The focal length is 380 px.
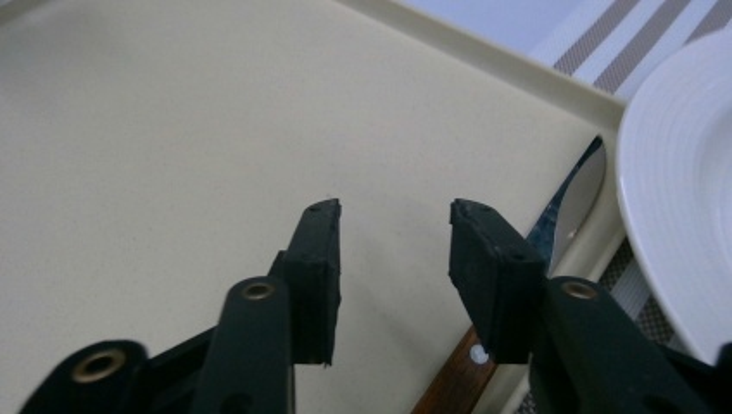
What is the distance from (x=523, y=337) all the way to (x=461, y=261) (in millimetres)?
21

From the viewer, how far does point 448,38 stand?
0.205m

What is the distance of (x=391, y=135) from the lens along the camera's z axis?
0.592 ft

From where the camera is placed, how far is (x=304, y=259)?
0.230ft

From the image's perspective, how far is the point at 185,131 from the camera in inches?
7.60

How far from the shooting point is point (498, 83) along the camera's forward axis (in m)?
0.191

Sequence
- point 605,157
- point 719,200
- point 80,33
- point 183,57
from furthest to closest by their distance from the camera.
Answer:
point 80,33 → point 183,57 → point 605,157 → point 719,200

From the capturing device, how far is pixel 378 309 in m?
0.139

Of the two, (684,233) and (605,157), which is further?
(605,157)

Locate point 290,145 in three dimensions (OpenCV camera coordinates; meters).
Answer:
(-0.036, -0.030, 0.183)

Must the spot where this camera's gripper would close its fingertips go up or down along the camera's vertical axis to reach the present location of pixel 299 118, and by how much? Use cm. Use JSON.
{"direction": "up", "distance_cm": 5.2}

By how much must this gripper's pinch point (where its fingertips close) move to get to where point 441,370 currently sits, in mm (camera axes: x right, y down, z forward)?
(17, 49, 14)

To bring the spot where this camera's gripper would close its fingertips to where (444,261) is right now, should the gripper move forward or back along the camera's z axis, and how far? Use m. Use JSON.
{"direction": "forward", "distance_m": 0.034}

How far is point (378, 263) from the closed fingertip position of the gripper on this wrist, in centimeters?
4.0

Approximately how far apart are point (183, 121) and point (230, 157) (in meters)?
0.040

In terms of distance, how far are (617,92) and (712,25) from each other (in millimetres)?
79

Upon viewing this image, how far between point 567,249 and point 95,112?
24.5cm

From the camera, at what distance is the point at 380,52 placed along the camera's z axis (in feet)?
0.692

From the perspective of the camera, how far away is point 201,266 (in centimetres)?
15.5

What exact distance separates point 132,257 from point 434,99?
0.158 metres

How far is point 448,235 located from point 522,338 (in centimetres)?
8.1

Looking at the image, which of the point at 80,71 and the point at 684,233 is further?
the point at 80,71

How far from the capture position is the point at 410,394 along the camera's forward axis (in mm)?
124

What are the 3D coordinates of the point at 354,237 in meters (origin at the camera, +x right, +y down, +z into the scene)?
(-0.004, 0.013, 0.155)

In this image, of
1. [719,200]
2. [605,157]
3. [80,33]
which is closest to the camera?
[719,200]

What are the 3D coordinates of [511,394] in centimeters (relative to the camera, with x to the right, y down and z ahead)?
(4.3, 5.5, 10.8)

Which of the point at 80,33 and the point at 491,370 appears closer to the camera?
the point at 491,370
